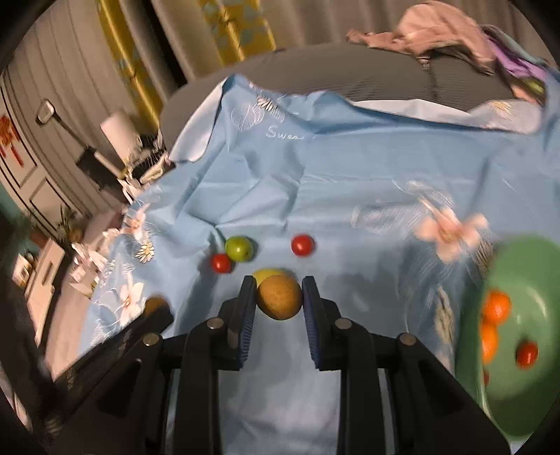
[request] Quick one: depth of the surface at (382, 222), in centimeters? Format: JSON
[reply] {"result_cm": 23.3}
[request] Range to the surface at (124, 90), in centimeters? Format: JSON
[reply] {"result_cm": 75.0}
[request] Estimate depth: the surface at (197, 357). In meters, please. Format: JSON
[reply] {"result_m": 0.057}
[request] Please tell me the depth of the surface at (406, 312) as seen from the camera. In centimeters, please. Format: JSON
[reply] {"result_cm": 18.3}
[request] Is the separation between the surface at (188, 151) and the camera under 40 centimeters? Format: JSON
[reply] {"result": false}
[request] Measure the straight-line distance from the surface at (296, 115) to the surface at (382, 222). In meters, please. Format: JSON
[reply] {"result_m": 0.295}
